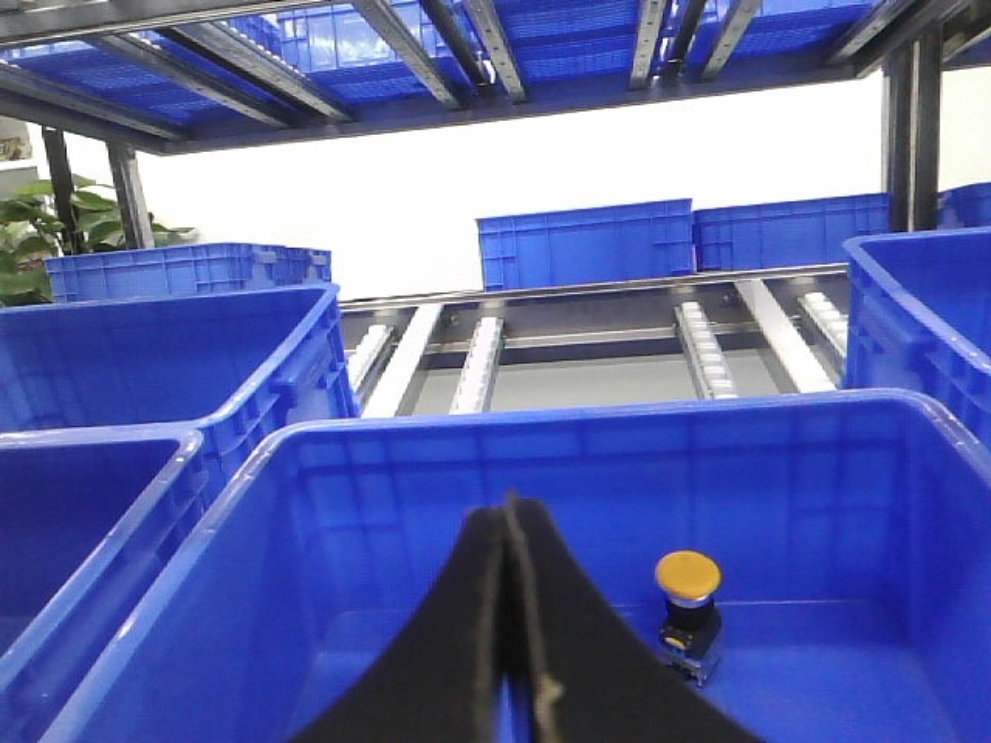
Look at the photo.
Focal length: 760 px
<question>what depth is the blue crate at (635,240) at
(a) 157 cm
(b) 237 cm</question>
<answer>(a)</answer>
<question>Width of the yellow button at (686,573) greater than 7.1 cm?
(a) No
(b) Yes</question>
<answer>(a)</answer>
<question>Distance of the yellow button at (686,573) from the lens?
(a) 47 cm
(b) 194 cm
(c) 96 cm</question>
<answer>(a)</answer>
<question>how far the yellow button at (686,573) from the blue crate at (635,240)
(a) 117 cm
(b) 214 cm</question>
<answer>(a)</answer>
